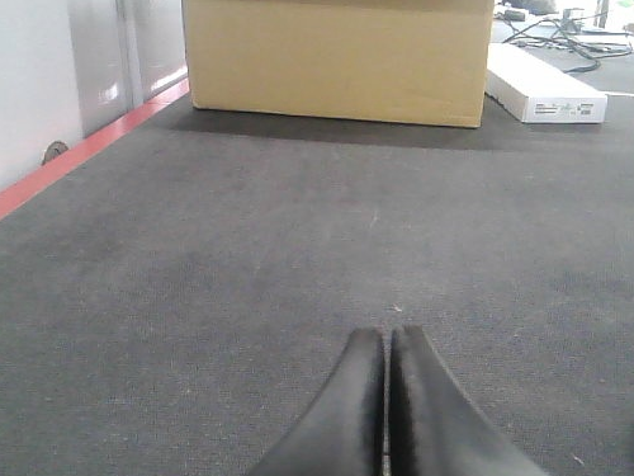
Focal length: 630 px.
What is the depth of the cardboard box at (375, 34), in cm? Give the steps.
Real size: about 44.7 cm
Endpoints: (184, 22), (487, 42)
Apparent size = sqrt((487 - 184)^2 + (42 - 22)^2) = 304 px
Depth = focal length * real size / apparent size = 630 * 44.7 / 304 = 92.6 cm
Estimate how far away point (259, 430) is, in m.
0.35
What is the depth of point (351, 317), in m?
0.46
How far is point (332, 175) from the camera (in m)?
0.74
